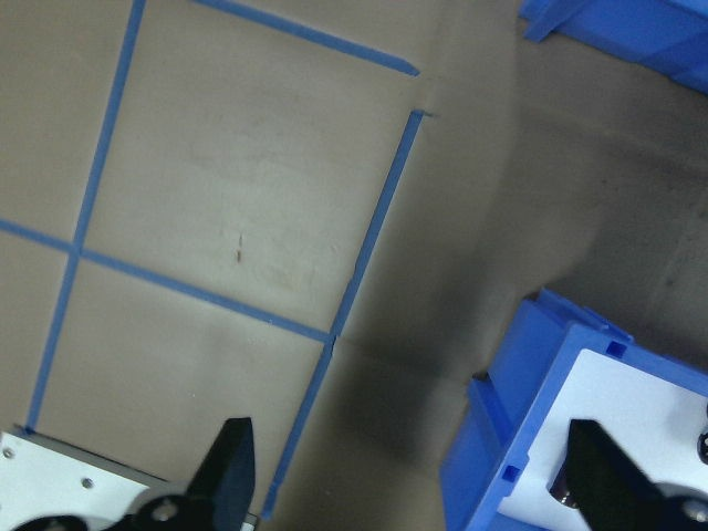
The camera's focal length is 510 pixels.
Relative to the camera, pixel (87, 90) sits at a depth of 42.4 cm.
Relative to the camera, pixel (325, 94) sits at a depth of 41.2 cm.
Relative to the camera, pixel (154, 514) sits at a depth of 9.7 cm.
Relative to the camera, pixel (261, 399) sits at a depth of 45.8 cm.
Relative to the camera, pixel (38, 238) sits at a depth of 44.8 cm.
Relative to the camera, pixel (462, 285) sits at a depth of 42.9 cm.
